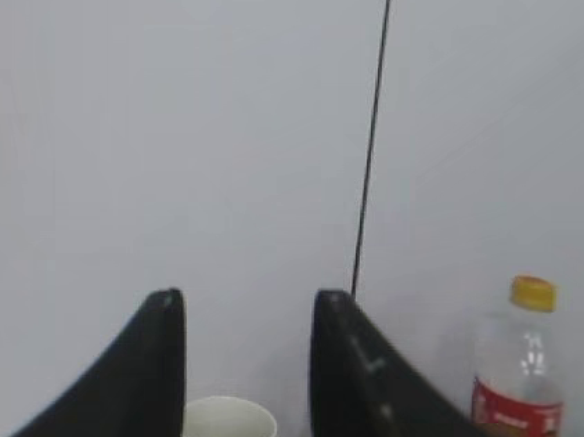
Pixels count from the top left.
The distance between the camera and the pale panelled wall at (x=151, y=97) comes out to 580 mm.
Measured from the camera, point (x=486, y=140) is 615 mm away.
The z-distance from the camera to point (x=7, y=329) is 614 mm.
